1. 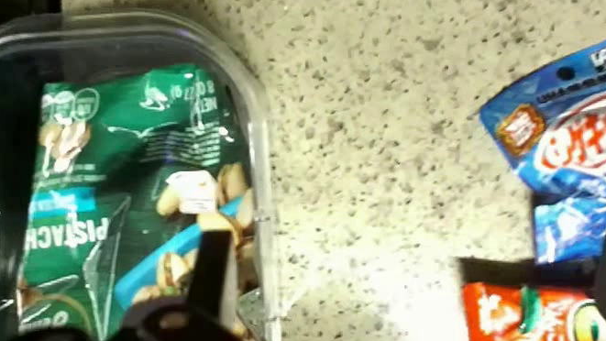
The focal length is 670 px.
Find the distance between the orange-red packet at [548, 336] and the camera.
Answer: 30.9 centimeters
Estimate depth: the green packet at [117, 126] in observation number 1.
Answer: 28.2 centimeters
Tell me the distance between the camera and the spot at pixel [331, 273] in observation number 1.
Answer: 34.0 centimeters
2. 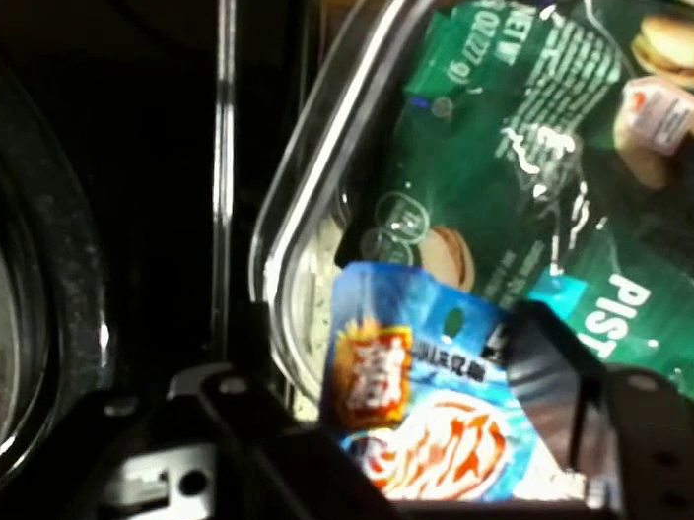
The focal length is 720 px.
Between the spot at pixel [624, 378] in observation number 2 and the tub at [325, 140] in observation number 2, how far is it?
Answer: 7.6 centimeters
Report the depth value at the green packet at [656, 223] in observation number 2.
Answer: 17.6 centimeters
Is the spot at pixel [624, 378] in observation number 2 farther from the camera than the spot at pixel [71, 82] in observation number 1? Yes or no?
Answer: no
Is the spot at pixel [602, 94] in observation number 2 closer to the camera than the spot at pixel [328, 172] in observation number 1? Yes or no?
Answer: yes
